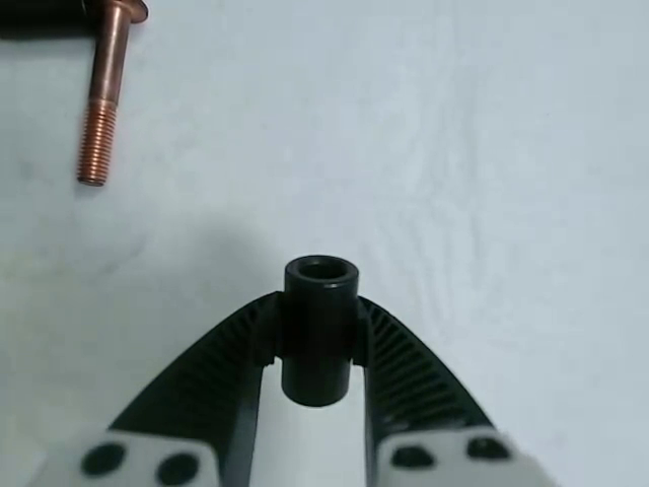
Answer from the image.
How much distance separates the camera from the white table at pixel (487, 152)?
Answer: 17.9 cm.
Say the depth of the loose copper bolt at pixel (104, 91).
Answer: 16.2 cm.
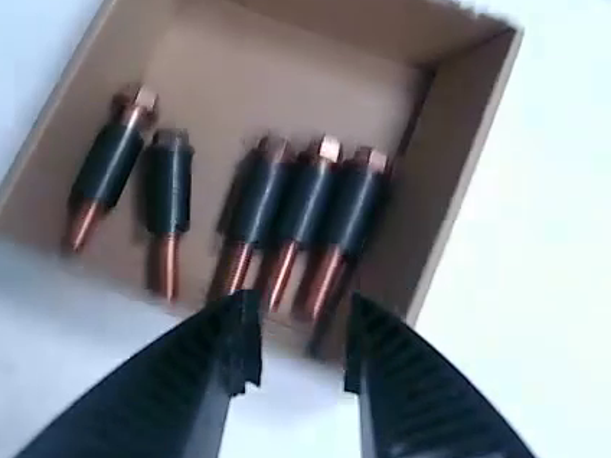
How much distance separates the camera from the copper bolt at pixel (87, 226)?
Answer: 27.6 cm.
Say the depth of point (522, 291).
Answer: 27.5 cm.
